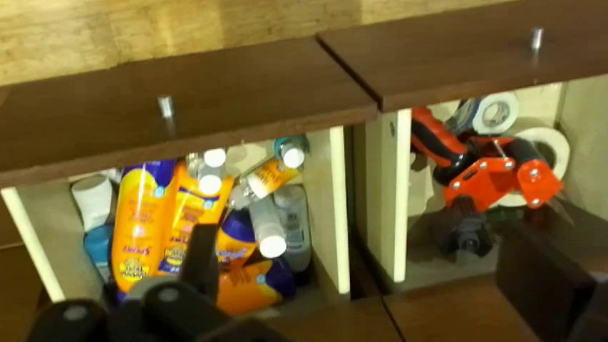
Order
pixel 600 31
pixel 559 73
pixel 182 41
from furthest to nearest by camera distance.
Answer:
pixel 182 41 > pixel 600 31 > pixel 559 73

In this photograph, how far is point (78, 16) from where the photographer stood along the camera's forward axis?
4.035 feet

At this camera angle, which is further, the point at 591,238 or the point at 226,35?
the point at 226,35

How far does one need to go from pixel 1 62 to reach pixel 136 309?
1357 millimetres

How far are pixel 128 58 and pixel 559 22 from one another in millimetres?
1027

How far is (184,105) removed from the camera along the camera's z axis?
1.565ft

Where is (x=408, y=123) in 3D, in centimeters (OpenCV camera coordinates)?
(9.4, -4.3, 48.5)

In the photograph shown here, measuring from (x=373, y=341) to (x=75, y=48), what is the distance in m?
1.094

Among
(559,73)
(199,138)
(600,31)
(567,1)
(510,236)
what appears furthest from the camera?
(567,1)

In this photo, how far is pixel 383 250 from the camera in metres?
0.577

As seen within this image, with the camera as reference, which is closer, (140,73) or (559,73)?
(559,73)

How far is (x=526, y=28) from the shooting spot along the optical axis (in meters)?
0.577

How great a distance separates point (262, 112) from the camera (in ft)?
1.474

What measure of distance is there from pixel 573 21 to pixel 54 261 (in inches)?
23.05

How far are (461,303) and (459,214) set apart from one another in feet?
0.497

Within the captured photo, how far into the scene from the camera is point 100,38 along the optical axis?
126.9 cm

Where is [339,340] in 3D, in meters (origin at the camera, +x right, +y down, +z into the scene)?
(0.034, 0.165, 0.508)

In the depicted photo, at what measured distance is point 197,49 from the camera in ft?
4.403

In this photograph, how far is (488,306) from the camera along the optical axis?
1.770ft

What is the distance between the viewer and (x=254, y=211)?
612 mm

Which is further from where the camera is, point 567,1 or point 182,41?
point 182,41

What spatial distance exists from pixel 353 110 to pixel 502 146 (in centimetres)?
29.7

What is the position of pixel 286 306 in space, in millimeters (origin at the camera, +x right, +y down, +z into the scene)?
(-21, 161, 619)
